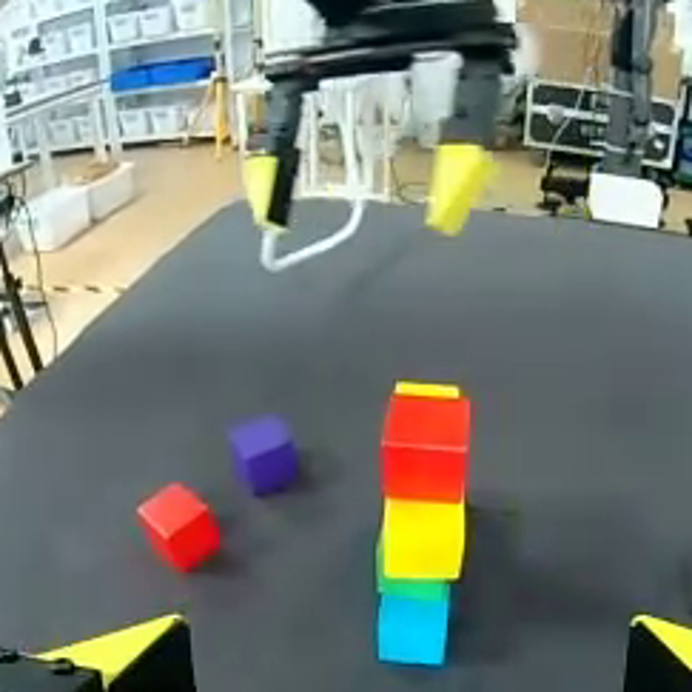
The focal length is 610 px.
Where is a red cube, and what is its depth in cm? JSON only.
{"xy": [180, 528], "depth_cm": 28.7}
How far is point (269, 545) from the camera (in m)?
0.32
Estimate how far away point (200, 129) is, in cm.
384.0
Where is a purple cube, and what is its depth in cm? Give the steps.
Location: (263, 448)
Endpoints: (253, 419), (277, 492)
Span in the image = sqrt((277 - 253)^2 + (492 - 419)^2) = 77 px
Real span ≈ 4.6 cm
Distance = focal length * real span / span in the image = 610 * 4.6 / 77 = 36.4 cm
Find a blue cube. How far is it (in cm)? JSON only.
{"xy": [417, 622], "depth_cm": 25.4}
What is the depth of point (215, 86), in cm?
355.7
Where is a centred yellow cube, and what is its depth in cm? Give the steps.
Location: (422, 533)
Endpoints: (383, 539), (465, 539)
Span in the image = 465 - 383 = 82 px
Real span ≈ 3.2 cm
Distance = focal length * real span / span in the image = 610 * 3.2 / 82 = 23.8 cm
